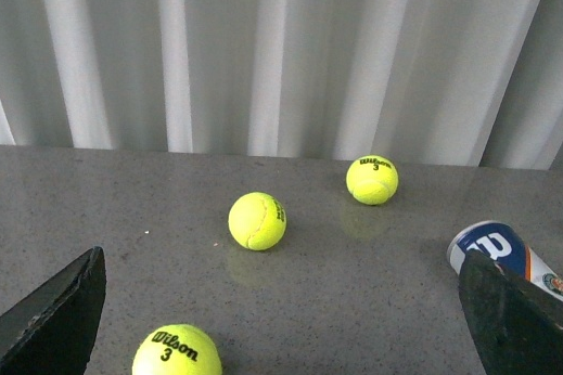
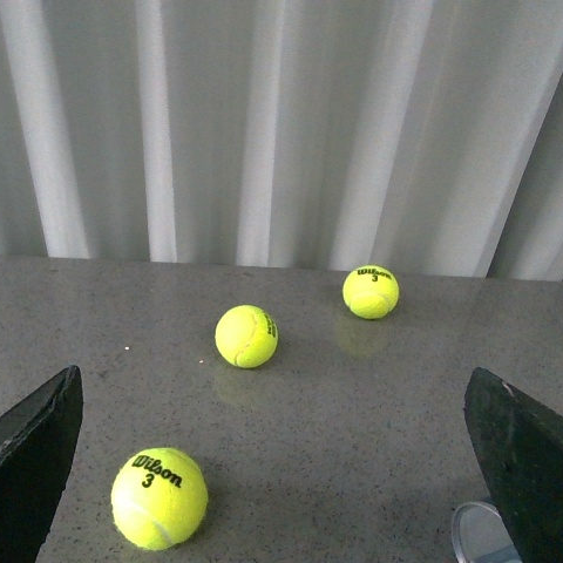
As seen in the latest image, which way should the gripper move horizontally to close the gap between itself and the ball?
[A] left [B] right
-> A
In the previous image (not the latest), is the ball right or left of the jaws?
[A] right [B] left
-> B
